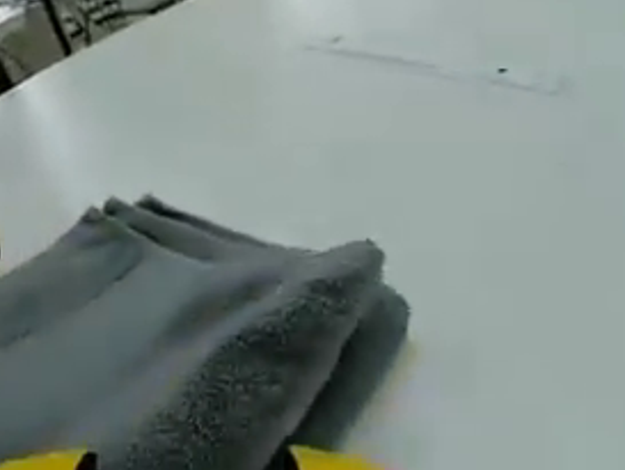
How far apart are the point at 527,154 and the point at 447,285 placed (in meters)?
0.14

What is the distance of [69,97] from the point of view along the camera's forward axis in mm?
559

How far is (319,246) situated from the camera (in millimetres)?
275

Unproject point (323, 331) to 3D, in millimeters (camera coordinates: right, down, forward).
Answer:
(5, 32, 160)

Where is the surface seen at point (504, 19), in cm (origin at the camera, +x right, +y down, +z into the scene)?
(25.6, -25.7, 53.0)

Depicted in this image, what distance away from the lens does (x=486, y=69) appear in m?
0.42

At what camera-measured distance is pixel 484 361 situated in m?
0.20

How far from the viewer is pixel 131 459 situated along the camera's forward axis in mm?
120

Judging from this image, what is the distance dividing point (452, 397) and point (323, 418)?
2.20 inches

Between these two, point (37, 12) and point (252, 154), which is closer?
point (252, 154)

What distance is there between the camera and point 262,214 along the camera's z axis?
305mm

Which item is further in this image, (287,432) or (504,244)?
(504,244)

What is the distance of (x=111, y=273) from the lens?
0.756 ft

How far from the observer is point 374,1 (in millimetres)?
645

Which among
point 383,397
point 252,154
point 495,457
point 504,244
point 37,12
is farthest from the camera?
point 37,12

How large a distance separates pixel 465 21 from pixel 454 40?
67 millimetres

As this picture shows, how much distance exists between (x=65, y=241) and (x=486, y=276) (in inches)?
9.22

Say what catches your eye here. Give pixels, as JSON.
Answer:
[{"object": "towel", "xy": [170, 345]}]
